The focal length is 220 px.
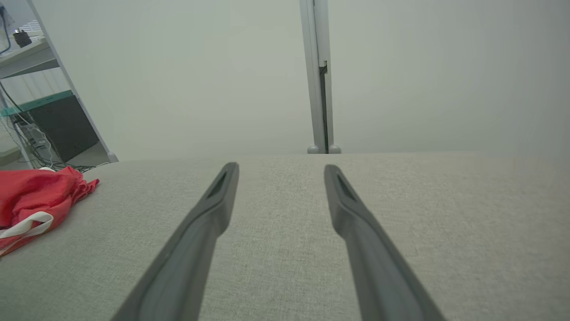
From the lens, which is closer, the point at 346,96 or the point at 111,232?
the point at 111,232

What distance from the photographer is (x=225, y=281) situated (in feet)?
0.68

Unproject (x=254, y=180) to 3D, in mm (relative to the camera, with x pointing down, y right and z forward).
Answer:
(38, -48, 361)

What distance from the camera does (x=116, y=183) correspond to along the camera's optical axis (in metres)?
0.44

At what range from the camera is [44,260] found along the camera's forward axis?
0.27m

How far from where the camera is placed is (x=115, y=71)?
774mm

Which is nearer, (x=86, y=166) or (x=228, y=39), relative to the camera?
(x=228, y=39)

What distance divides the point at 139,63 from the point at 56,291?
0.74 metres

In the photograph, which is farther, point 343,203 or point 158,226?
point 158,226

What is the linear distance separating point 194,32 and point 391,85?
584mm

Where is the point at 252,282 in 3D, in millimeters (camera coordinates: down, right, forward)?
(118, -30, 204)

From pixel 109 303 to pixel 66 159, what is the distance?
2173 millimetres

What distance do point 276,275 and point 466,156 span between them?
0.36 metres

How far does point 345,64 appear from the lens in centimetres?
57.8

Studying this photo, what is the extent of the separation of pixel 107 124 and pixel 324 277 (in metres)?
1.11

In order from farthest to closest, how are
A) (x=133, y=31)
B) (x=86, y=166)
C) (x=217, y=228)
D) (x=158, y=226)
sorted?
(x=86, y=166), (x=133, y=31), (x=158, y=226), (x=217, y=228)

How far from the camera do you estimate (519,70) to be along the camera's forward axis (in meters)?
0.48

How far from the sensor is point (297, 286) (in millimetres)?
194

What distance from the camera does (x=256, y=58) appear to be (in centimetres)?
62.8

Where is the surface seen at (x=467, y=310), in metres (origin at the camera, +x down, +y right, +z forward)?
(0.116, 0.140, 0.157)

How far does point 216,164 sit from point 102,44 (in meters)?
0.71

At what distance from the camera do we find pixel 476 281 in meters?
0.17

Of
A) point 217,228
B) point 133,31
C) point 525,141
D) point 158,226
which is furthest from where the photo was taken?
point 133,31
